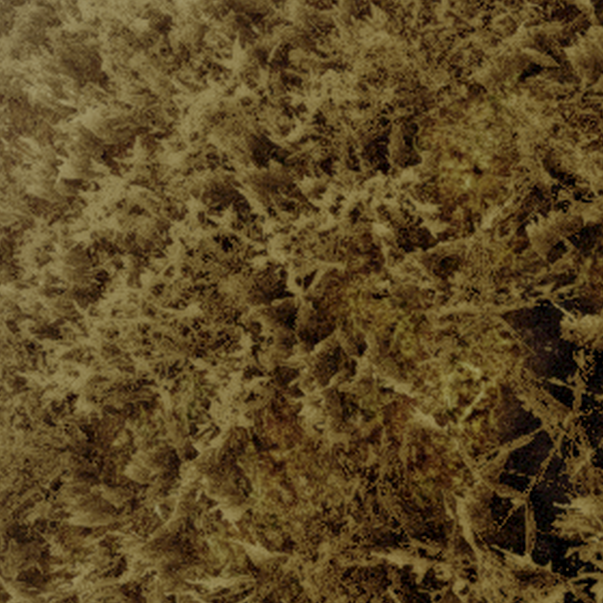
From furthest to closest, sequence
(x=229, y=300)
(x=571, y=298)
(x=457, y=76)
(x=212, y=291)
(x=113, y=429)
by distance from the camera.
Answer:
(x=113, y=429), (x=212, y=291), (x=457, y=76), (x=229, y=300), (x=571, y=298)

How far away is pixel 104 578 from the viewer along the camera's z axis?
11.5ft

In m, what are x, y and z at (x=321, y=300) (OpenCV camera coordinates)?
(0.07, -0.03, 3.26)

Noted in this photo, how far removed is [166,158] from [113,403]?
3.76 ft

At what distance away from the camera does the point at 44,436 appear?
318 cm

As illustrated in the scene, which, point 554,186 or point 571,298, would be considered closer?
point 571,298

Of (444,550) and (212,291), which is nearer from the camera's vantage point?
(444,550)

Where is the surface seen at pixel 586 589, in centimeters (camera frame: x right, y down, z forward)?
(93, 92, 278)

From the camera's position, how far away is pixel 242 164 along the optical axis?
3100 mm

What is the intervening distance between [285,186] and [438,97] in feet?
2.74

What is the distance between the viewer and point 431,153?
3.03 metres

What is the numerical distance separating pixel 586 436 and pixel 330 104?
159 cm

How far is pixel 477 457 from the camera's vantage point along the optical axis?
269 cm

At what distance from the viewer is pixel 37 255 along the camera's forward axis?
12.0 feet

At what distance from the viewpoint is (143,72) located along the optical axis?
3.21 meters

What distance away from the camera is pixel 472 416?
2960 mm

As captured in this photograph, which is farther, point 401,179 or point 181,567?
point 181,567

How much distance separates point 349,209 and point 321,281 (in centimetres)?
35

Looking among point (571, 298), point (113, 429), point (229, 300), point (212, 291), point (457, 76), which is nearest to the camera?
point (571, 298)

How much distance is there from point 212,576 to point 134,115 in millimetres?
2306

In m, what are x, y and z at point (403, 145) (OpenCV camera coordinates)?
(0.44, -0.71, 3.11)

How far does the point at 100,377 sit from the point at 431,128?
76.2 inches

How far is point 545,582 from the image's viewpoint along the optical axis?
8.71 feet
